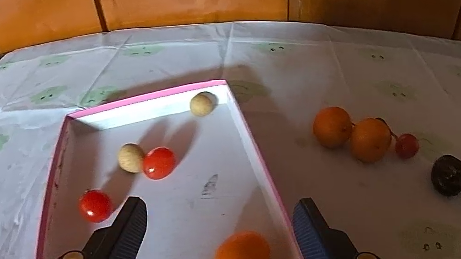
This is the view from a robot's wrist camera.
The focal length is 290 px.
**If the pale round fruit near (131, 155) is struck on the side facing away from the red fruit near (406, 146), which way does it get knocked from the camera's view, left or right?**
right

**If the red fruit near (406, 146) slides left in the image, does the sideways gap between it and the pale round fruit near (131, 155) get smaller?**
yes

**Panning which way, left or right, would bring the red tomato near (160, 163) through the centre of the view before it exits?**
left

